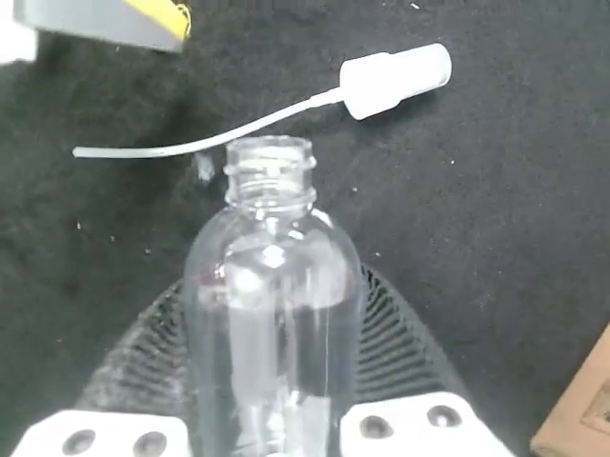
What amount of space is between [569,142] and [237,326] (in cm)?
17.1

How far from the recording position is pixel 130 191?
0.17m

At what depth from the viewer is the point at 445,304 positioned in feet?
0.56

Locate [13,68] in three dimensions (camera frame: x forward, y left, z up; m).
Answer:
(0.169, 0.112, 0.061)

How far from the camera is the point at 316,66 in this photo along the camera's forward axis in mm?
183

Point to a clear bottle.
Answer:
[272,325]

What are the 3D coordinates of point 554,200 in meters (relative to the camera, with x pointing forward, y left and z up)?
(0.184, -0.107, 0.010)

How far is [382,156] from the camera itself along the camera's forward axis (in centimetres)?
17.9

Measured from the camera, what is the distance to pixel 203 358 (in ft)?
0.32

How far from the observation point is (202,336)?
100 mm

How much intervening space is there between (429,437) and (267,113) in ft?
0.44

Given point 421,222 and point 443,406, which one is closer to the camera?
point 443,406

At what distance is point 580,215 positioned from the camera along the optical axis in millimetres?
183

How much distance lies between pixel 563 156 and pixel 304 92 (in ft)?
0.38

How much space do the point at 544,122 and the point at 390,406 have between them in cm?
16.1

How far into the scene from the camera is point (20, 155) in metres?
0.16

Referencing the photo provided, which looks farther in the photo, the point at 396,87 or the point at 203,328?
the point at 396,87
